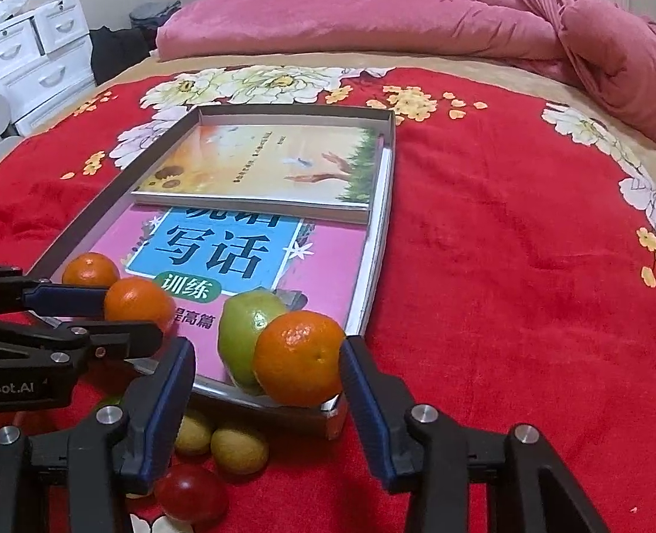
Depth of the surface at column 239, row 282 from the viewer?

It's roughly 21.9 cm from the lens.

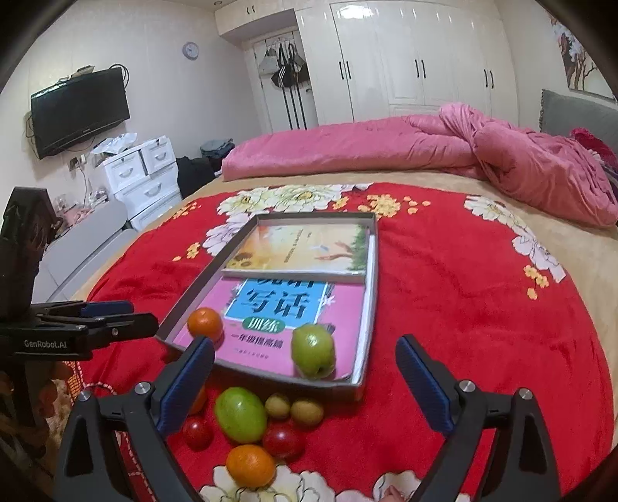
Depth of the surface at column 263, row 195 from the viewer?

It's roughly 55.5 cm from the lens.

